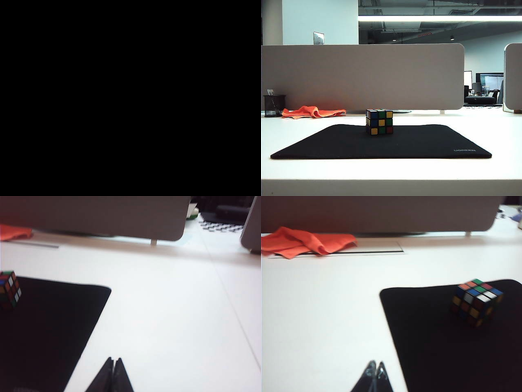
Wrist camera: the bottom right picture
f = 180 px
the cube seen at column 476, row 301 camera distance: 307 mm.
depth of point column 411, row 304: 373 mm.
camera-to-point column 284, row 343 distance: 280 mm.
farther from viewpoint point column 510, row 274 vs point column 350, row 280: Point column 510, row 274.
